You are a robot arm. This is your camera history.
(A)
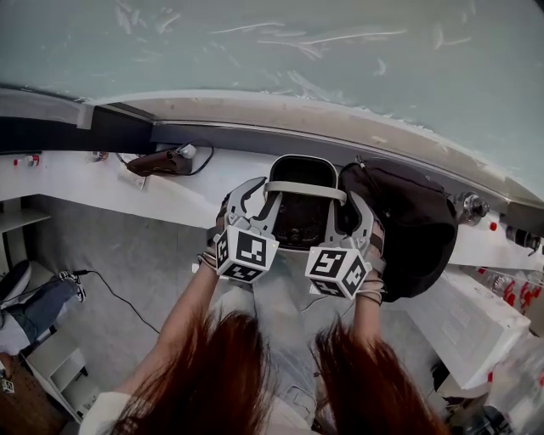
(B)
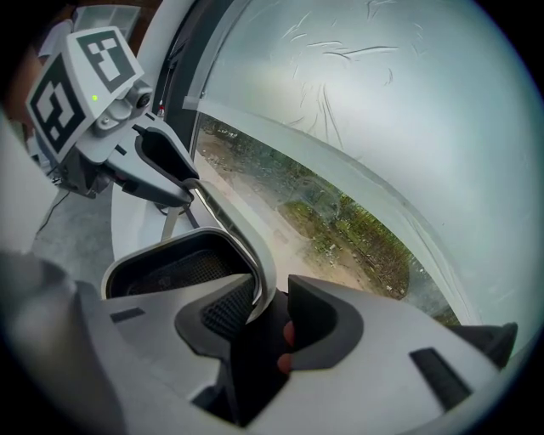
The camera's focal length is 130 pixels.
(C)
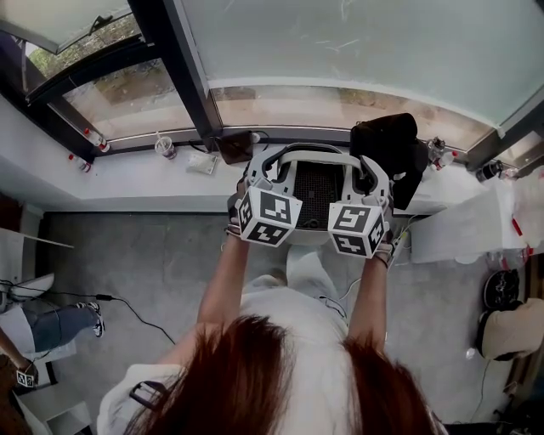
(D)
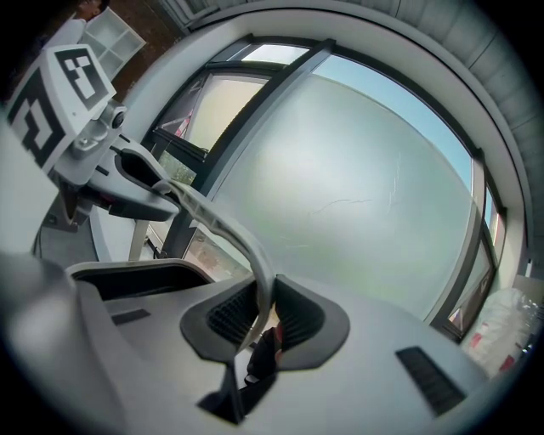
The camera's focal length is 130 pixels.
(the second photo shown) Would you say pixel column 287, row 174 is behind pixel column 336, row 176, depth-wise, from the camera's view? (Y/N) Y.
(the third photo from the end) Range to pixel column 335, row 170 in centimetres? 17.6
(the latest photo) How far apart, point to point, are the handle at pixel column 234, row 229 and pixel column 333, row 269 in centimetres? 58.0
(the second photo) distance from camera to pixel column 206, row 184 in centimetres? 12.2
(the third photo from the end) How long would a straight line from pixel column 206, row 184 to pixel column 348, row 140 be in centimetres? 19.3
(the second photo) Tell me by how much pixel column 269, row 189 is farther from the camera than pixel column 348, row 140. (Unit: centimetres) 28.2
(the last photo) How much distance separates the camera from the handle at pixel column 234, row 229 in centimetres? 10.3
